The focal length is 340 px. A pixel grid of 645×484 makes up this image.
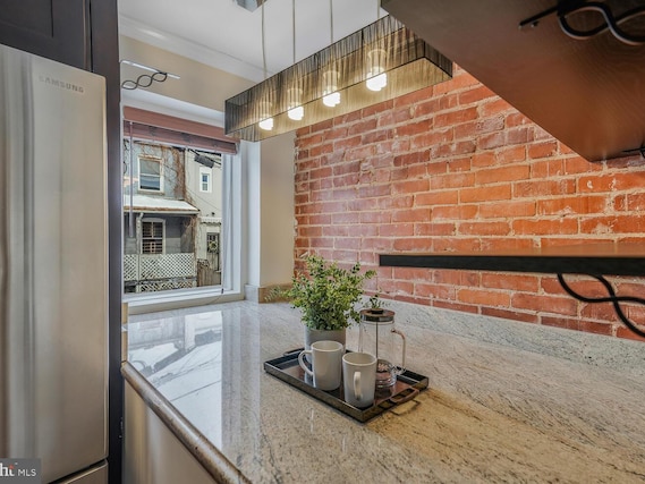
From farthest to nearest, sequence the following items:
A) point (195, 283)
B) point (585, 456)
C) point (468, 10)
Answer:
point (195, 283) > point (585, 456) > point (468, 10)

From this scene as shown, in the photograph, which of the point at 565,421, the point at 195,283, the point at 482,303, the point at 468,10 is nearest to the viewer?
the point at 468,10

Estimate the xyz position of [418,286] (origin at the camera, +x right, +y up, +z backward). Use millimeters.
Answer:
(443, -202, -1533)

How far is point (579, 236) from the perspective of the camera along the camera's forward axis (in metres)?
1.11

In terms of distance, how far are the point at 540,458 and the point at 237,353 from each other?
91cm

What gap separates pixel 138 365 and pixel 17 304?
1.26 feet

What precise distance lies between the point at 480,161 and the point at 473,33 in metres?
0.97

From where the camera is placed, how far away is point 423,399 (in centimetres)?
84

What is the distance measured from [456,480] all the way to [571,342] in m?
0.80

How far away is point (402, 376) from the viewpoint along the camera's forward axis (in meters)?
0.93

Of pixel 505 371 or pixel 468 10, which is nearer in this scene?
pixel 468 10

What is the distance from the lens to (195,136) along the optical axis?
1899mm

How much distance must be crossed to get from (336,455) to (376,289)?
1115mm

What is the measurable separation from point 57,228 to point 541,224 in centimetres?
152

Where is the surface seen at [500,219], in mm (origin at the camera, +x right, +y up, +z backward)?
(682, 87, -1278)

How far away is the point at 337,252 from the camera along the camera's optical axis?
190 centimetres

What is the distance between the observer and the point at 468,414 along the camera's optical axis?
2.51 feet

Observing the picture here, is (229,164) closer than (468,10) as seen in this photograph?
No

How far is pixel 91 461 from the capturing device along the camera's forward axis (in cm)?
97

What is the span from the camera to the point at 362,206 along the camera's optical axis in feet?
5.82

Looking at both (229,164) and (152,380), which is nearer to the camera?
(152,380)

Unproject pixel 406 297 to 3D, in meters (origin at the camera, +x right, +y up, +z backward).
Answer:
(0.40, -0.26, -1.58)

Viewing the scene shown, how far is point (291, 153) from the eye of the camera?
217 cm
